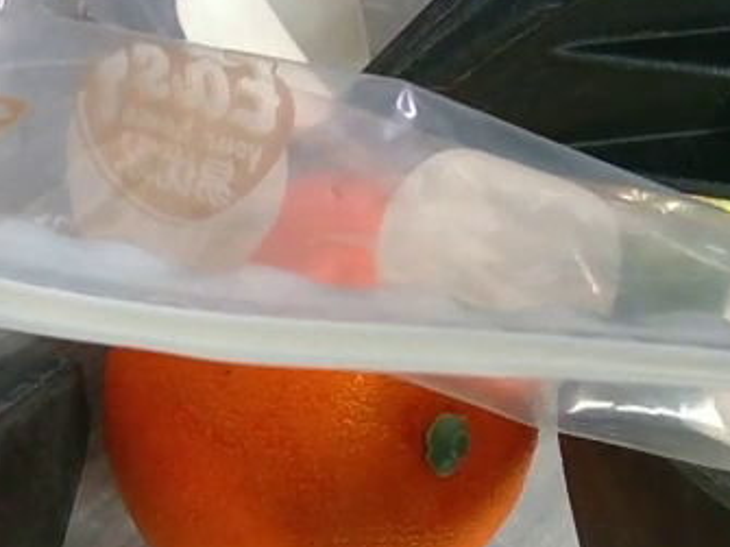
<question>how far to the orange fake fruit located at (310,500) from the fingertips
(in millimetres)</question>
<answer>29 mm</answer>
